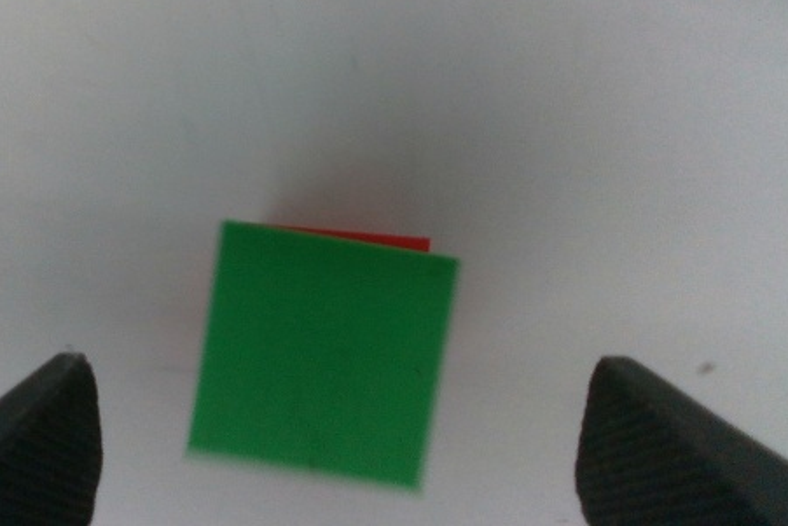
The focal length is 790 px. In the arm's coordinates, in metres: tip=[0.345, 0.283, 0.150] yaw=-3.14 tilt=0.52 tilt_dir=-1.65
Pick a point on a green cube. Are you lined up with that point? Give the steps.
Green cube: pixel (324, 353)
Spot straight below the gripper: (314, 409)
Offset right in the picture ≈ 0.002 m
Offset up in the picture ≈ 0.011 m
Picture right, in the arm's axes = (cos(yaw), sin(yaw)) = (cos(-3.14), sin(-3.14)) = (-1.000, -0.002)
Picture up, in the arm's axes = (-sin(yaw), cos(yaw)) = (0.002, -1.000)
Move = offset right * picture right + offset up * picture up = 0.002 * (-1.000, -0.002) + 0.011 * (0.002, -1.000) = (-0.002, -0.011) m
Goal = tip + move = (0.345, 0.283) + (-0.002, -0.011) = (0.343, 0.272) m
Distance to move = sqrt((-0.002)^2 + (-0.011)^2) = 0.011 m
Lined up (within 0.02 m)? 0.011 < 0.02, so yes
